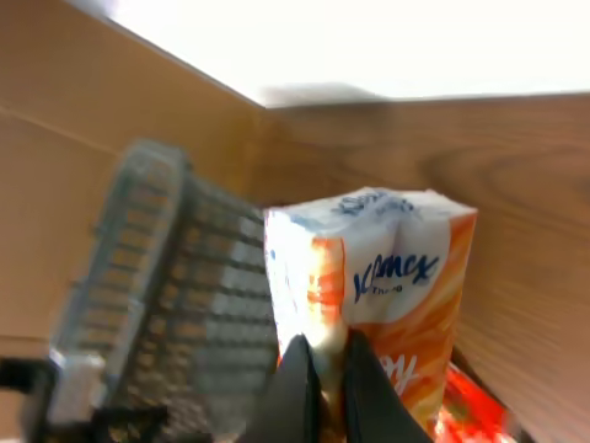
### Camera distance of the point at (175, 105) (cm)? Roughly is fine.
76

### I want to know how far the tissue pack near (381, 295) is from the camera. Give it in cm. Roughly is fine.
10

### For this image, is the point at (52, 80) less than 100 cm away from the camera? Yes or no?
Yes

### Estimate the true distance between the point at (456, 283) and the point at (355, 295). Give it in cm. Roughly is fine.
4

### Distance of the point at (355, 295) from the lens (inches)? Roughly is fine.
4

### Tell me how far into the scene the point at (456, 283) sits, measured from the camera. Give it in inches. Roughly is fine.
4

